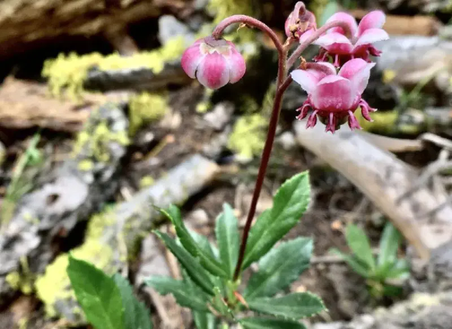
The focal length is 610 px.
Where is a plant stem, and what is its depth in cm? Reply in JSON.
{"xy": [261, 171], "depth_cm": 20.3}
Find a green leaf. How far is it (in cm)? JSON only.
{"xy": [278, 217], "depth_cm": 21.8}
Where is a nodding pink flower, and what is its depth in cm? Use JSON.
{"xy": [334, 93], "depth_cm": 17.4}
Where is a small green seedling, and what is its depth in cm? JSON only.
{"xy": [378, 264], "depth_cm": 30.4}
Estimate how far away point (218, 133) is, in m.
0.390
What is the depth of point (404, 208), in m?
0.301
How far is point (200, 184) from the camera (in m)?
0.345
